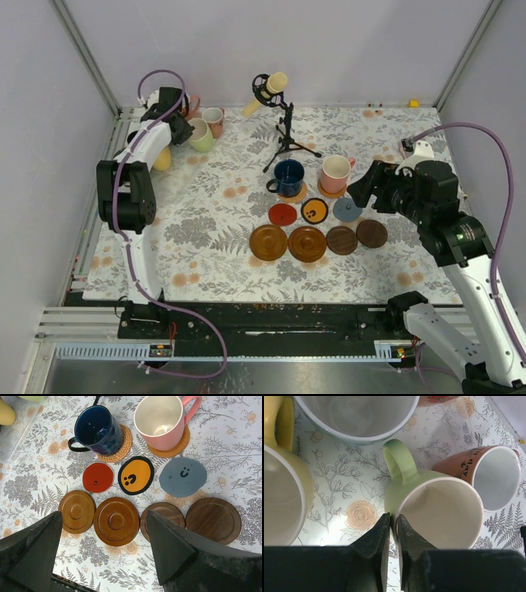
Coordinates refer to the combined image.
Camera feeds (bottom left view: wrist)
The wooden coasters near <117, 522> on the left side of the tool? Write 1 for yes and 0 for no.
0
